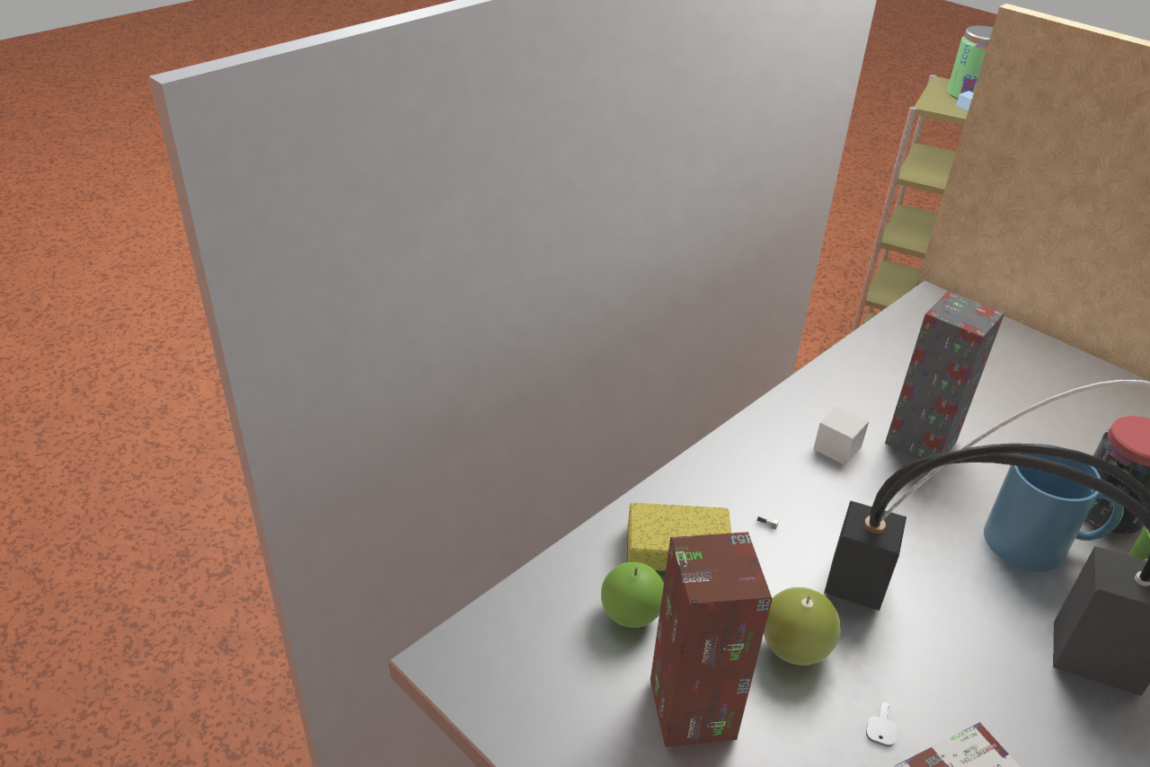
Between the block near (840,435) and the key near (881,728), the one that lies farther from the camera is the block.
The estimated distance from the block near (840,435) to the spot at pixel (1094,436) is 35.5 centimeters.
The front-to-back separation from the box near (942,375) back to the spot at pixel (641,473) is 46.0 centimeters.
Judging by eye, the spot at pixel (400,726) is 140.7 centimeters from the camera.
Of the pair the spot at pixel (408,498) and the spot at pixel (576,438), the one farther out is the spot at pixel (576,438).
Of the spot at pixel (1142,540) and the spot at pixel (1094,436), the one in front from the camera's view is the spot at pixel (1142,540).
The z-distance from the camera to the spot at pixel (546,160) is 106.9 centimeters.
